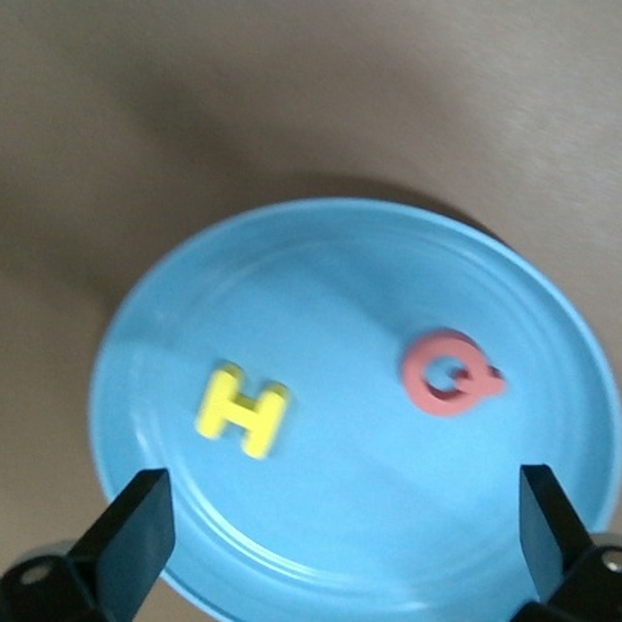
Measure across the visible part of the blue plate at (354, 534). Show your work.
Actual span ≈ 19.3 cm
Edge pixels: (89, 411), (621, 411)
Span in the image = 621 - 89 = 532 px
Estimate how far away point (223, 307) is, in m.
0.22
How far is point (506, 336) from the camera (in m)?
0.22
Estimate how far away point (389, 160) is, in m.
0.21
